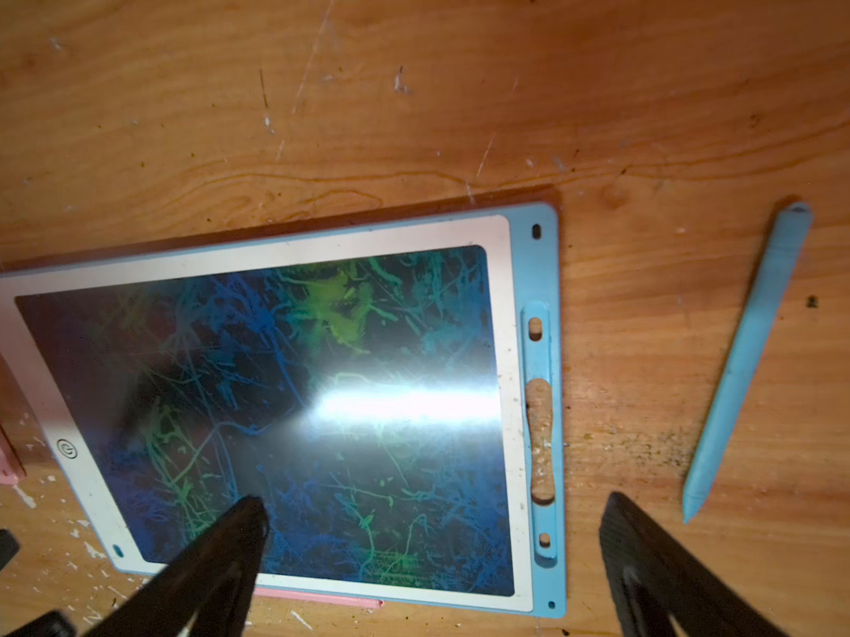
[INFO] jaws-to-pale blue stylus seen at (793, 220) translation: Right: 4.3 in / up: 2.5 in / forward: 1.9 in.
